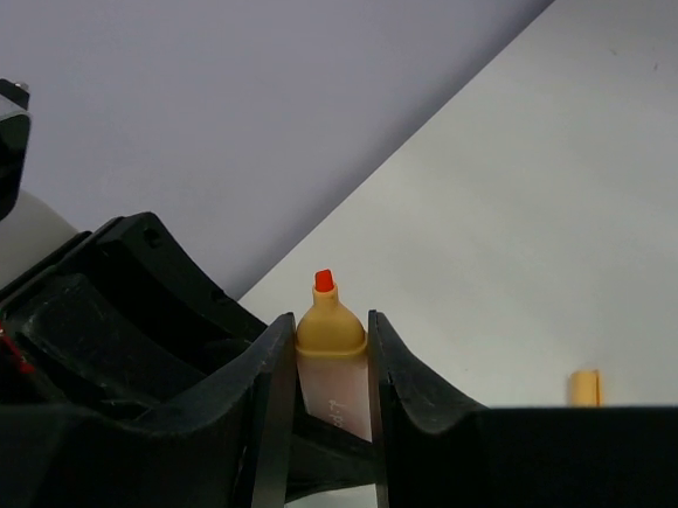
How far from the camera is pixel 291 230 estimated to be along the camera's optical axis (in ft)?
2.067

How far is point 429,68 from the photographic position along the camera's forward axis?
57.4cm

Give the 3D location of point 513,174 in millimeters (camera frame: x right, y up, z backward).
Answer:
(183, 83, -480)

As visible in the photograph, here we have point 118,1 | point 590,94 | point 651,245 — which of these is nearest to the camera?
point 651,245

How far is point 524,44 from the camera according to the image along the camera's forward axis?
0.572 m

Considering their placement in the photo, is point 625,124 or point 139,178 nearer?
point 625,124

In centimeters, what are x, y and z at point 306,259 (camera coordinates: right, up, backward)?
(-4.0, -0.8, -58.7)

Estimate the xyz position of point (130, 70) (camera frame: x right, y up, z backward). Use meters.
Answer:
(-0.196, 0.173, -0.439)

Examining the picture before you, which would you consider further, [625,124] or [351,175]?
[351,175]

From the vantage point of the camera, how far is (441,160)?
547mm

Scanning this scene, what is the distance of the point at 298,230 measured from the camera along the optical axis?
2.082 feet

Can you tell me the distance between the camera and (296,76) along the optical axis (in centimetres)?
51.0

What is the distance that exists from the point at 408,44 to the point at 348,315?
1.617 feet

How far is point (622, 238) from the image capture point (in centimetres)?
38.7

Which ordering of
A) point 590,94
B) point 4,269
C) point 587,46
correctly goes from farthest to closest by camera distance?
point 587,46
point 590,94
point 4,269

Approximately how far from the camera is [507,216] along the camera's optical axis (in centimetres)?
45.9

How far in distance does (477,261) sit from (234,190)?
295 mm

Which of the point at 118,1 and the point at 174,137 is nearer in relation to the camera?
the point at 118,1

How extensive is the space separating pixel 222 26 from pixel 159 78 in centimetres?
7.9

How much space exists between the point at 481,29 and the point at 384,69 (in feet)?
0.455

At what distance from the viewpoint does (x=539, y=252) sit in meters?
0.421

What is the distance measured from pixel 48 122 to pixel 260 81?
206mm
